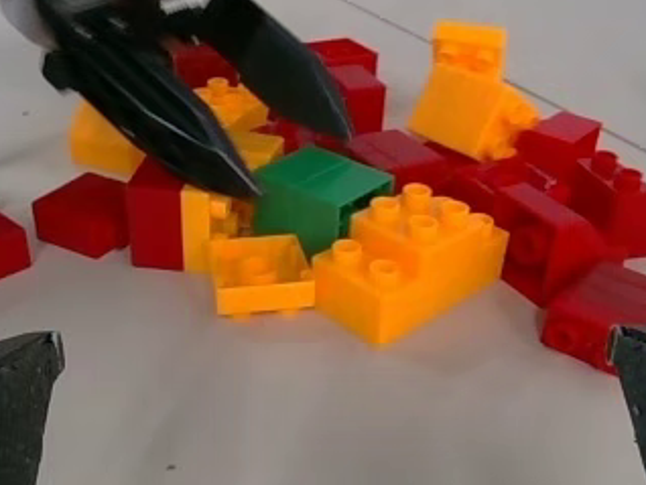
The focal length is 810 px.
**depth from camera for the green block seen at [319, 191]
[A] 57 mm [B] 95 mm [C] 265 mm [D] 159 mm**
C

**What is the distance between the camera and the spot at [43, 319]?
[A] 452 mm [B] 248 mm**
B

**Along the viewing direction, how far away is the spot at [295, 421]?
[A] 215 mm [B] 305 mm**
A

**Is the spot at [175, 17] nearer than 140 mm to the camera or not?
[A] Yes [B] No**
B

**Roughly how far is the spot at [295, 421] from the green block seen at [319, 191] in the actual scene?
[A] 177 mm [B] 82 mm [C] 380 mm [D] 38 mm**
B

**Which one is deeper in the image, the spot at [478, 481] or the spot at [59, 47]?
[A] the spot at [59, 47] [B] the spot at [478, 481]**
A

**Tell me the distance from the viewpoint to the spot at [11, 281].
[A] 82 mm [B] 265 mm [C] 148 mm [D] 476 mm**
B

